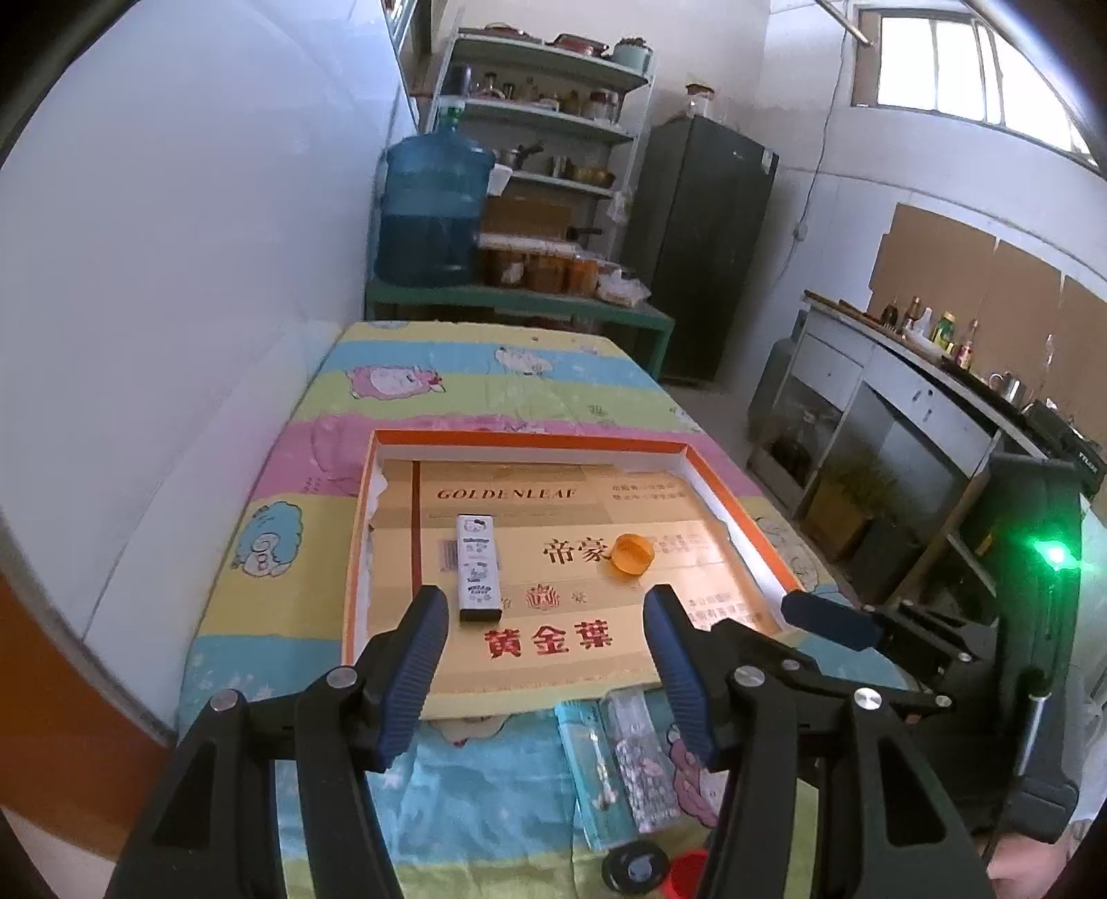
Looking at the orange cap at column 631, row 552, how wide is it? No need to be exact.
Answer:
Roughly 32 millimetres
Do you think the white Hello Kitty box at column 477, row 566 or the shallow orange-rimmed tray at column 531, row 437 is closer to the camera?
Answer:
The white Hello Kitty box
which is nearer, the orange cap at column 631, row 552 or the patterned tube at column 639, row 760
Answer:
The patterned tube
